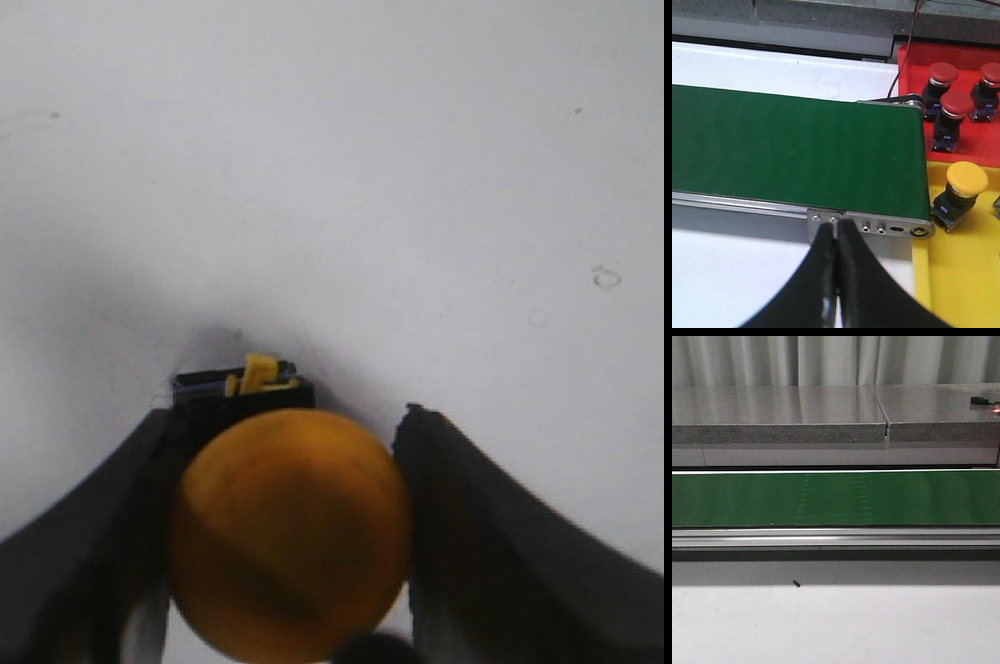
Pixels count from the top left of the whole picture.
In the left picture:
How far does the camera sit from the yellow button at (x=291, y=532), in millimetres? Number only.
101
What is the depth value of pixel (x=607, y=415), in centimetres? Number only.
20.4
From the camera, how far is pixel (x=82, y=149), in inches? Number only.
6.3
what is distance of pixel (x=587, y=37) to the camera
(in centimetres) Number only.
19.4
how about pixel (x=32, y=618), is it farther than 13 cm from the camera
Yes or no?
no
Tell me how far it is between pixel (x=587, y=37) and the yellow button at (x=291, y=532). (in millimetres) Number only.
165
